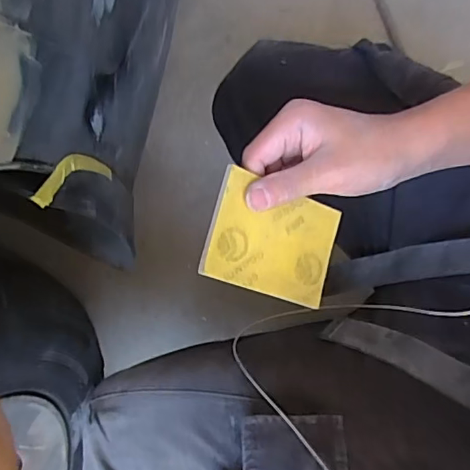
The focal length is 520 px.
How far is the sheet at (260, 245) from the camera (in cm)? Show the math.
Edge pixels: (212, 215), (332, 252)
Actual size ≈ 8.8 cm
Size in the image = √((332 - 212)² + (252 - 215)²) = 126 px
Distance from the camera = focal length × actual size / size in the image = 520 × 8.8 / 126 = 36.3 cm
